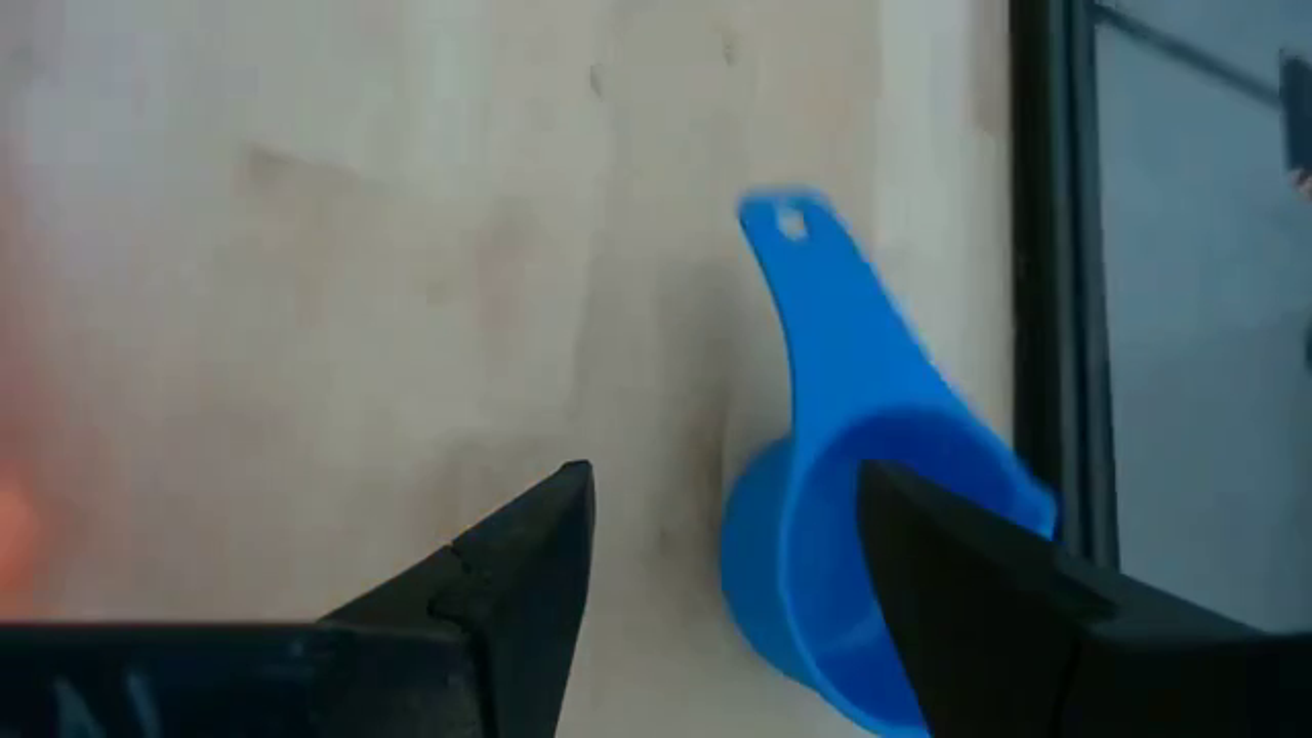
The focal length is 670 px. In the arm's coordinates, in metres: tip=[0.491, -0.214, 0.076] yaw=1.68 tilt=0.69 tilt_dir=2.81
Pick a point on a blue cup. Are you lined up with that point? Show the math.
Blue cup: pixel (882, 411)
Where the gripper would land if lowered vertically: (598, 509)
Offset right in the picture: about 0.059 m
Offset up in the picture: about 0.023 m
Picture right, in the arm's axes = (cos(yaw), sin(yaw)) = (cos(1.68), sin(1.68)) = (-0.109, 0.994)
Picture up, in the arm's axes = (-sin(yaw), cos(yaw)) = (-0.994, -0.109)
Move = offset right * picture right + offset up * picture up = 0.059 * (-0.109, 0.994) + 0.023 * (-0.994, -0.109) = (-0.029, 0.056) m
Goal = tip + move = (0.491, -0.214) + (-0.029, 0.056) = (0.462, -0.158) m
Length of the move = sqrt((-0.029)^2 + 0.056^2) = 0.063 m
Lined up (within 0.02 m)? 0.063 >= 0.02, so no
